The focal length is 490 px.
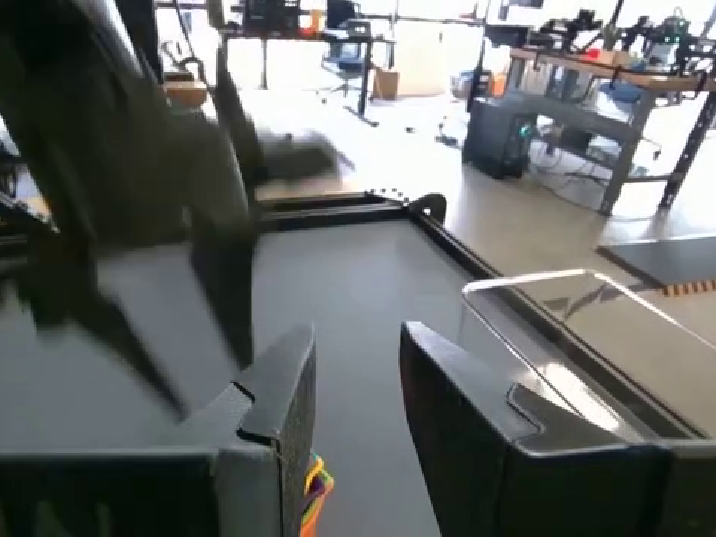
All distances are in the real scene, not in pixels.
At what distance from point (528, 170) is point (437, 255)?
11.703 feet

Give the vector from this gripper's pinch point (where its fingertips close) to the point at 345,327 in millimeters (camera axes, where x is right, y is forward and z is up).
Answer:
(-17, 394, -43)

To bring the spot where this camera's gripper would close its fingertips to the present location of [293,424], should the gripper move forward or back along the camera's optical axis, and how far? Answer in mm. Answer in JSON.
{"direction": "back", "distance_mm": 40}

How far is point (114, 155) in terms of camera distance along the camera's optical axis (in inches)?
6.65

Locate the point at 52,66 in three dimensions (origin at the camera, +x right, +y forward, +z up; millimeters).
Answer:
(-103, 154, 68)

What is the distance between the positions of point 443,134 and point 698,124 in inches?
75.35

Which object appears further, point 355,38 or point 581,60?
point 355,38

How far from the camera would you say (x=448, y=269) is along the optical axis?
0.633 metres

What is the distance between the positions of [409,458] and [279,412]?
1.052ft

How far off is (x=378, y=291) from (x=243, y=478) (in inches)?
20.82

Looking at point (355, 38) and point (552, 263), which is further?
point (355, 38)

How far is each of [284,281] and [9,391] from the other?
0.957 feet

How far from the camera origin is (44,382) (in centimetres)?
39.2

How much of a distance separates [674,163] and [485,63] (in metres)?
1.801

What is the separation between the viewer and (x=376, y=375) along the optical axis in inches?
17.49

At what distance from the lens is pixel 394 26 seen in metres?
4.577

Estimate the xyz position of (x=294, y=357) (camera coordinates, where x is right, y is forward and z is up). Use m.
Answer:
(-0.011, 0.084, -0.015)

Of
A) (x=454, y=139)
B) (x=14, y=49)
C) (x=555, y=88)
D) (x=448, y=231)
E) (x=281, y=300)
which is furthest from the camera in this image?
(x=454, y=139)

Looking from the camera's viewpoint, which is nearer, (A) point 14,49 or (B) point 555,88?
(A) point 14,49

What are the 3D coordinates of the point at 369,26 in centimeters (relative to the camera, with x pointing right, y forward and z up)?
(9.8, 453.3, 228.0)

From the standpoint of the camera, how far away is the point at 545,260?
8.457 ft

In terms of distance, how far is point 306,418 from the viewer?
0.085 meters

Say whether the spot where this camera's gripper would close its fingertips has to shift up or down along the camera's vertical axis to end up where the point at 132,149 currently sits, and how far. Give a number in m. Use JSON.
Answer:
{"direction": "up", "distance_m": 0.061}

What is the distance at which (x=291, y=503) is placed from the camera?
0.073 m

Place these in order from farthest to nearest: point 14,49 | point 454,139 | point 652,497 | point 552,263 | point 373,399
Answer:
1. point 454,139
2. point 552,263
3. point 373,399
4. point 14,49
5. point 652,497

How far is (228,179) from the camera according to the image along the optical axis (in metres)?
0.191

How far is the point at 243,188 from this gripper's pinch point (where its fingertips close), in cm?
11.4
